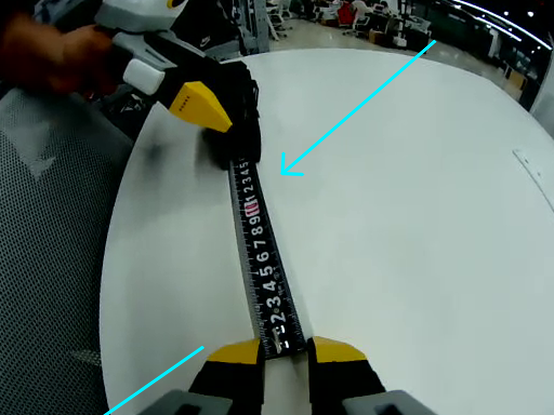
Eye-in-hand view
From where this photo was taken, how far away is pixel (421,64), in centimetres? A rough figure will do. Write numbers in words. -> Forty-five centimetres
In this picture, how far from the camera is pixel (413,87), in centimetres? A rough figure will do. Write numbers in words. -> Thirty-three centimetres
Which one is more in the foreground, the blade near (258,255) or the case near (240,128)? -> The blade
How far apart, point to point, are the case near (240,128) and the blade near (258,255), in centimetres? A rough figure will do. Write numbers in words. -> Eleven centimetres
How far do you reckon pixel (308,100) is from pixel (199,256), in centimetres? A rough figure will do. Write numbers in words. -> Twenty-four centimetres
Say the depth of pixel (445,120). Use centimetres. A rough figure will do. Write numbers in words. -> Twenty-six centimetres
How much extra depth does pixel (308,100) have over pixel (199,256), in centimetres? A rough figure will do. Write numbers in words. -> Twelve centimetres
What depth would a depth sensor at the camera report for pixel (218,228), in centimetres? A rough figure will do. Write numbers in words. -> Seventeen centimetres
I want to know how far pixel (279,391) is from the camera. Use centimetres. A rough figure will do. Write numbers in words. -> Ten centimetres
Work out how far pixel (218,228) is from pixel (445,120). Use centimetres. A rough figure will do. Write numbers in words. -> Thirty-five centimetres
